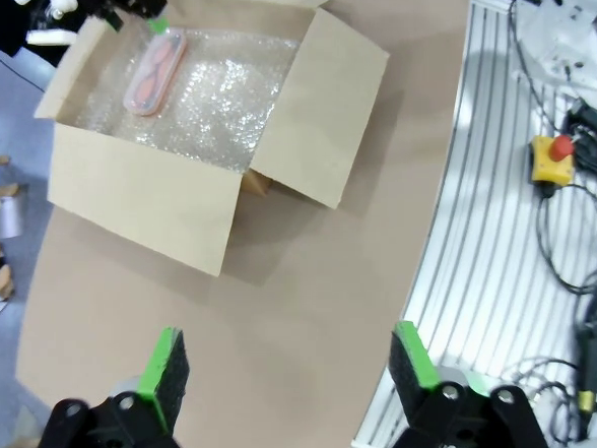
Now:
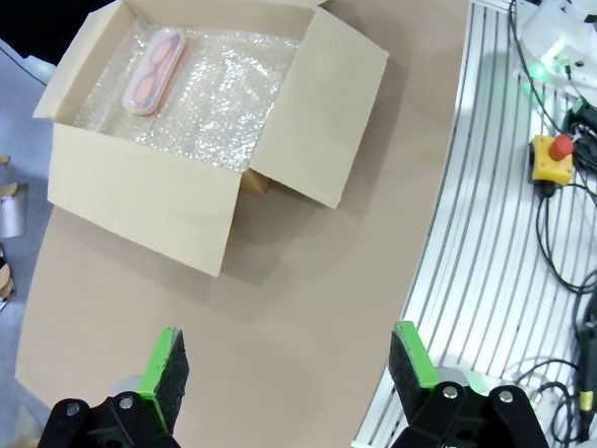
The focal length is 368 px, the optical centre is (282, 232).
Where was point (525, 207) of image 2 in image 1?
[525, 208]
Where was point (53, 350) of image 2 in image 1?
[53, 350]
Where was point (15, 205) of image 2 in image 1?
[15, 205]
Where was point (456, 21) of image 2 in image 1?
[456, 22]
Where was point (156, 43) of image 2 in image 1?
[157, 43]
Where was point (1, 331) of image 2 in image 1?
[1, 331]
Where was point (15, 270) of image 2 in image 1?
[15, 270]
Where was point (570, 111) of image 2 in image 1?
[569, 112]
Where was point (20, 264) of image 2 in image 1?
[20, 264]
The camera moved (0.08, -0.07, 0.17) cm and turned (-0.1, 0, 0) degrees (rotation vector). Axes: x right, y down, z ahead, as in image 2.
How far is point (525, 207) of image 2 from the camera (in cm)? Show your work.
Match in image 1: (525, 208)
Lens distortion: too large to triangulate
Depth ≈ 56.4 cm
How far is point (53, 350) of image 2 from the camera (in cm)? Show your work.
Match in image 1: (53, 350)
Lens distortion: too large to triangulate
Depth ≈ 52.9 cm
